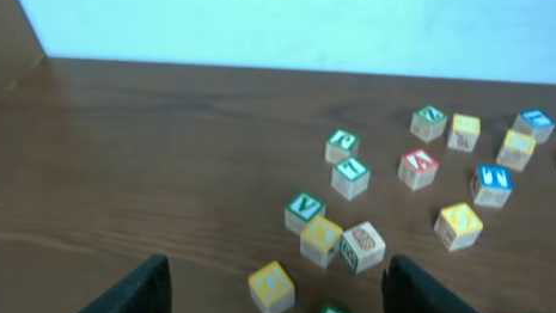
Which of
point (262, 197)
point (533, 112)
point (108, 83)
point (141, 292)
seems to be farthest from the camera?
point (108, 83)

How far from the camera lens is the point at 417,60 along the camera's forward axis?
22.65 inches

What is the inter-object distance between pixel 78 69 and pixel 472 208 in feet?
2.037

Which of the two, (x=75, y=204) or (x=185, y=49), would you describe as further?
(x=185, y=49)

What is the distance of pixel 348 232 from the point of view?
1.209ft

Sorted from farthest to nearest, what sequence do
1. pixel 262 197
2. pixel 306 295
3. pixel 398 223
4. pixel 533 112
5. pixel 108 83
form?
pixel 108 83
pixel 533 112
pixel 262 197
pixel 398 223
pixel 306 295

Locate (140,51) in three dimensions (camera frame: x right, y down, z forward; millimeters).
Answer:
(-231, -176, 641)

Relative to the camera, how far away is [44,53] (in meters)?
0.669

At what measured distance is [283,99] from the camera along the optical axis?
1.844ft

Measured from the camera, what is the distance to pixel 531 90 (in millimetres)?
558

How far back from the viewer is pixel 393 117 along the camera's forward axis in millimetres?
526

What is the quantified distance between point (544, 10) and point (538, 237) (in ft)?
0.991

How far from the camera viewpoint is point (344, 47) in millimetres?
577

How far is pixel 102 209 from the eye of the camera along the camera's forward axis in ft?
1.423

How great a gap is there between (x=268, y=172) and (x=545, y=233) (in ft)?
0.971

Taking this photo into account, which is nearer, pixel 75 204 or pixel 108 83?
pixel 75 204

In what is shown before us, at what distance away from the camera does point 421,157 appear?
1.415 ft

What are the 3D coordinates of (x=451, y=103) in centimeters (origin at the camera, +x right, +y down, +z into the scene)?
(24.3, -7.5, 54.2)

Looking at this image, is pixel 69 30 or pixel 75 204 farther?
pixel 69 30

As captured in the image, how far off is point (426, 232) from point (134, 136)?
37.7cm

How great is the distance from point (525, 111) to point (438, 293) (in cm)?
49.5

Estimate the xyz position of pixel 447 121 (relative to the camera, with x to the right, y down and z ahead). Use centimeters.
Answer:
(22.5, -4.7, 51.6)

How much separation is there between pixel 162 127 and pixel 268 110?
148 mm
